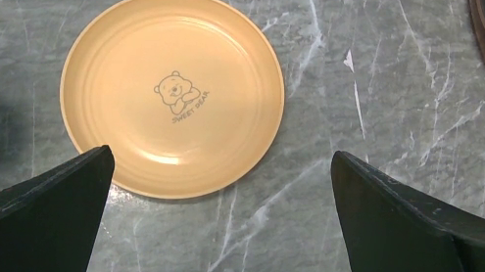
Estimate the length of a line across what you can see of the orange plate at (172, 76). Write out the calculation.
Real size ≈ 19.9 cm
Edges: (93, 20), (252, 166)
Size in the image = √((252 − 93)² + (166 − 20)²) = 216 px
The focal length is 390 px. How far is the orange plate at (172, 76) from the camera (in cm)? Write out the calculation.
Distance from the camera = focal length × real size / size in the image = 390 × 19.9 / 216 = 35.9 cm
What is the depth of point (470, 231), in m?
0.07
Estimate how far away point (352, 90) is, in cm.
40.1
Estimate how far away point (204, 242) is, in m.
0.34
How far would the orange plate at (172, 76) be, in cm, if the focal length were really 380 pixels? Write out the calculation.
Distance from the camera = focal length × real size / size in the image = 380 × 19.9 / 216 = 35.0 cm
